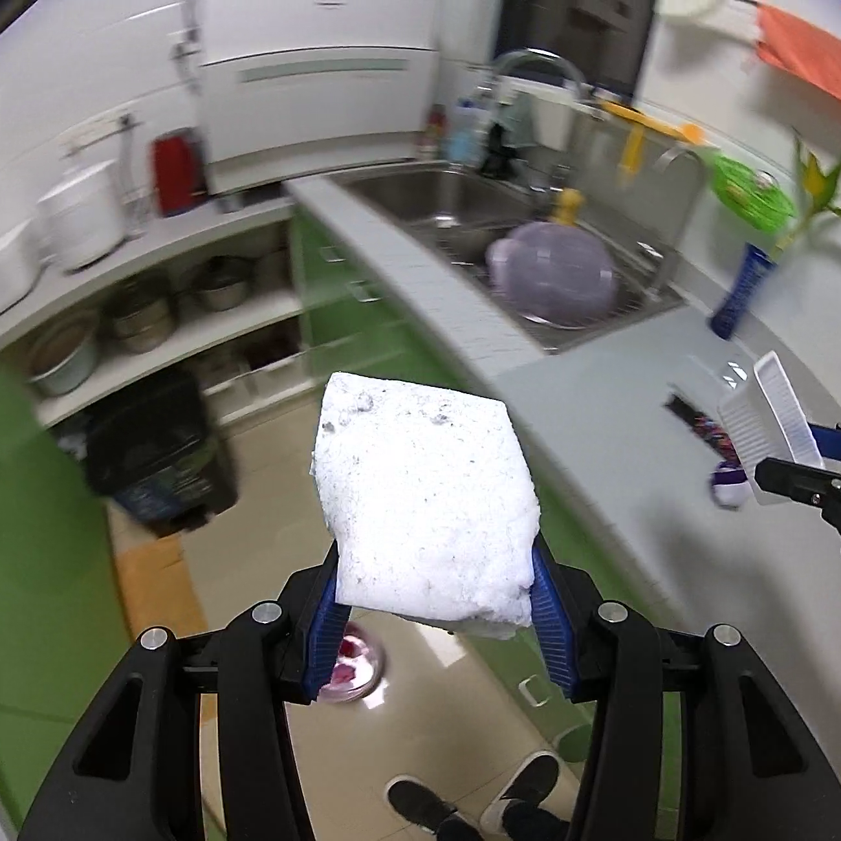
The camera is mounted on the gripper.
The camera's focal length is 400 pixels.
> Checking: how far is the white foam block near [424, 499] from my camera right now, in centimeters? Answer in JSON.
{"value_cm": 10.1}
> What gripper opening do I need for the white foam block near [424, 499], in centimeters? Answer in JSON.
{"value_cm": 6.1}
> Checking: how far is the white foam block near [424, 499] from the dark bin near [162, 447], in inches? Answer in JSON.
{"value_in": 39.8}
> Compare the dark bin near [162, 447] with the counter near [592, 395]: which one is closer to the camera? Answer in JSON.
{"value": "counter"}
